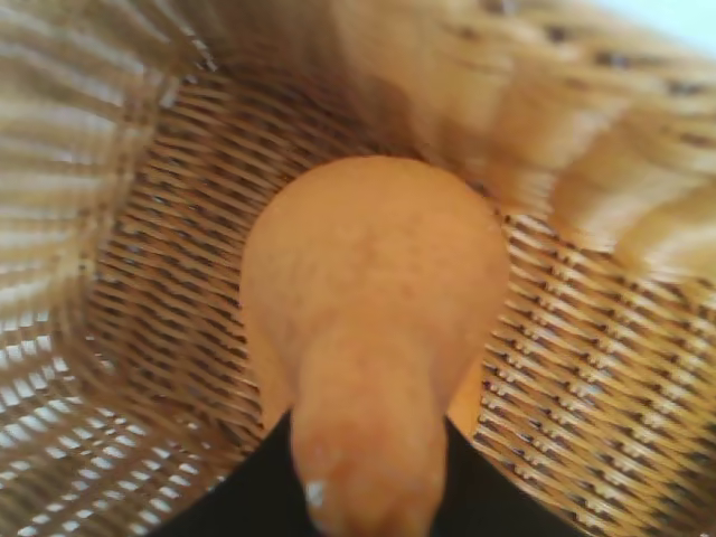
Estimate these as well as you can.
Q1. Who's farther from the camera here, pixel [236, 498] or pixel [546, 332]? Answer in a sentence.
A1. Between pixel [236, 498] and pixel [546, 332], the greater distance from the camera belongs to pixel [546, 332].

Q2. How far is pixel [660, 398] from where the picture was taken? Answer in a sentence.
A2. Seen from the camera, pixel [660, 398] lies at a depth of 7.0 inches.

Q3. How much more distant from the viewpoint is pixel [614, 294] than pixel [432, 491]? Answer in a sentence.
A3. The depth of pixel [614, 294] exceeds that of pixel [432, 491] by 4.1 inches.

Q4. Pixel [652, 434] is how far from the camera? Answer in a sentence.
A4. The estimated depth of pixel [652, 434] from the camera is 7.0 inches.

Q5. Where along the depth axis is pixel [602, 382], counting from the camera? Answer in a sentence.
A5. The image puts pixel [602, 382] at a depth of 7.1 inches.

